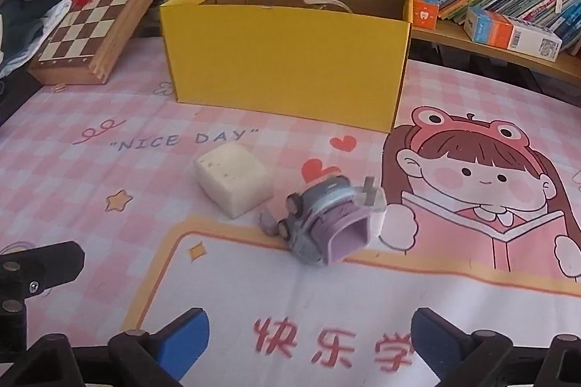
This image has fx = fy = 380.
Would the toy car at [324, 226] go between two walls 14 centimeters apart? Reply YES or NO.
YES.
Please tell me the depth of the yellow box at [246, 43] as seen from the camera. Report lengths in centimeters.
31 centimeters.
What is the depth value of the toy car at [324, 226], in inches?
9 inches.
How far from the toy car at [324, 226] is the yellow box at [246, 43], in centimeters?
20 centimeters.
